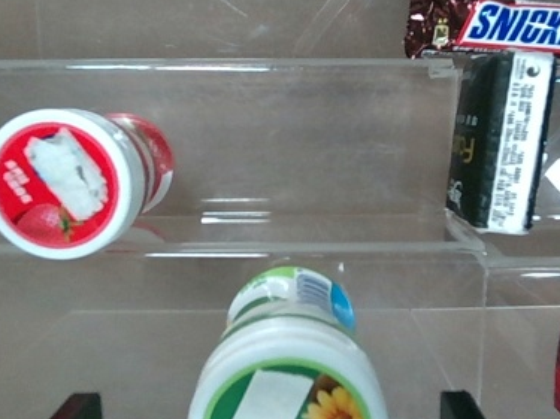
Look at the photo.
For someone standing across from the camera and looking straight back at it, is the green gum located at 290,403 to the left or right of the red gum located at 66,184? left
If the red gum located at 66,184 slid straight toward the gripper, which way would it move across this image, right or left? right
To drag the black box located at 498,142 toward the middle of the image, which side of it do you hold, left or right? left
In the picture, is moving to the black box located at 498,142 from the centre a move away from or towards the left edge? away from
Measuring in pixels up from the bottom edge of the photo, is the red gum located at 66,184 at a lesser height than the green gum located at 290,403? no
